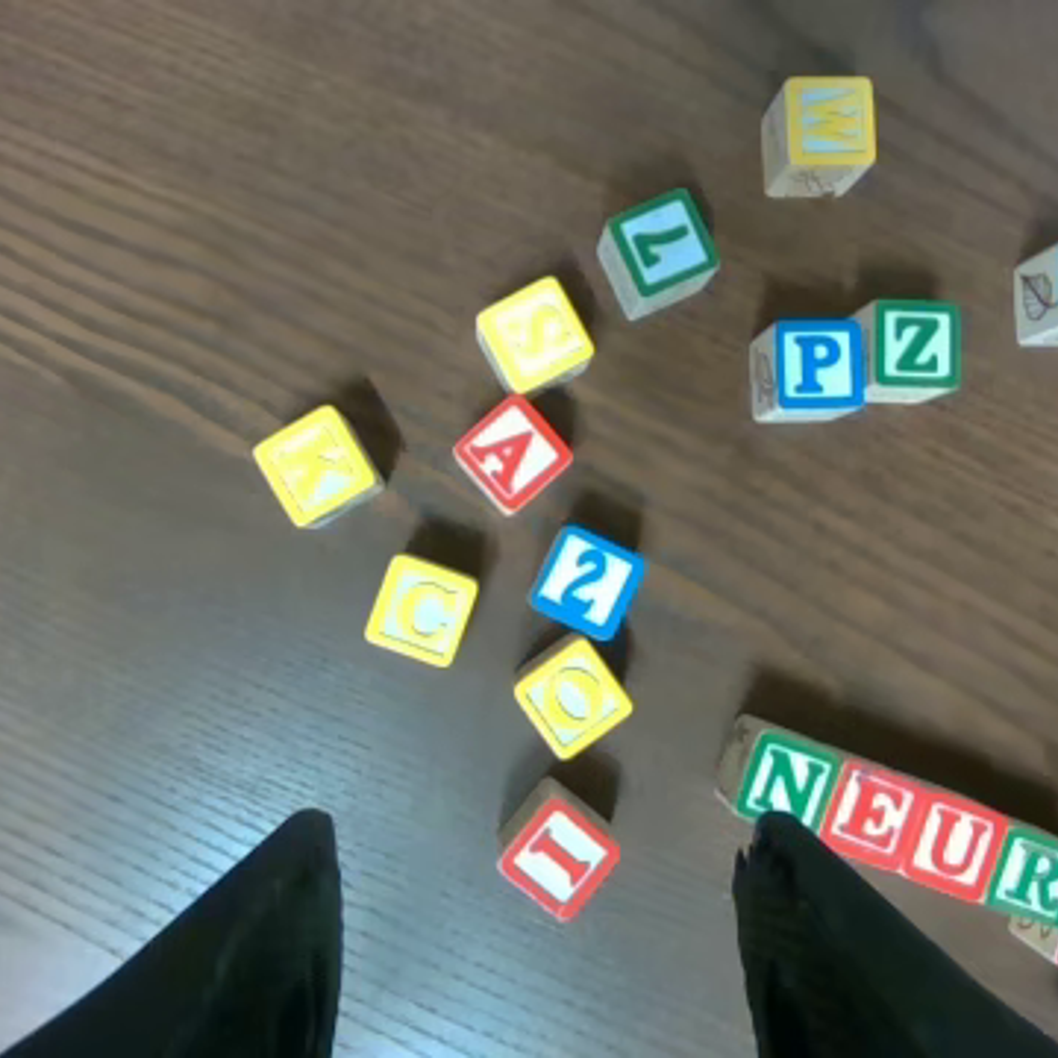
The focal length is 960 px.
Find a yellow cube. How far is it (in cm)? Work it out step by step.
Position in the image: (568, 692)
Opposite edges: (543, 657), (599, 736)
Size in pixels = sqrt((599 - 543)^2 + (736 - 657)^2) = 97 px
Actual size ≈ 3.2 cm
Distance from the camera = focal length * actual size / size in pixels = 960 * 3.2 / 97 = 31.7 cm
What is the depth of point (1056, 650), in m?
0.351
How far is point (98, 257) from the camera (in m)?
0.338
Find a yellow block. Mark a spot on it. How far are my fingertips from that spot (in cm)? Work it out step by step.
Where the fingertips would meet: at (523, 868), depth ≈ 9.5 cm
Yellow block: at (312, 459), depth ≈ 30.9 cm
Forward = object depth - fingertip depth = 30.9 - 9.5 = 21.4 cm
Right of the fingertips ≈ -7.0 cm
Down from the fingertips ≈ -5.6 cm
Distance = sqrt(forward^2 + right^2 + down^2) = sqrt(21.4^2 + (-7.0)^2 + (-5.6)^2) = 23.2 cm
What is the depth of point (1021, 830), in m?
0.318
